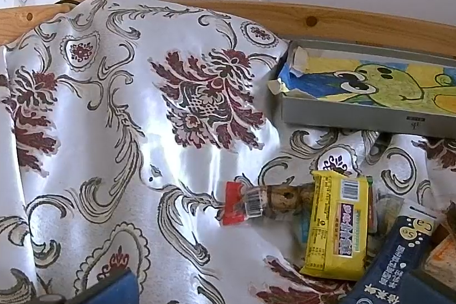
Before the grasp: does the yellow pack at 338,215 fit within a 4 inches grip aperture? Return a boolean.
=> True
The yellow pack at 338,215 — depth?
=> 14 inches.
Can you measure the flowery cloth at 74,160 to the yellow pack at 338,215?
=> 10 inches.
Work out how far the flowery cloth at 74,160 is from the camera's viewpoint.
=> 14 inches.
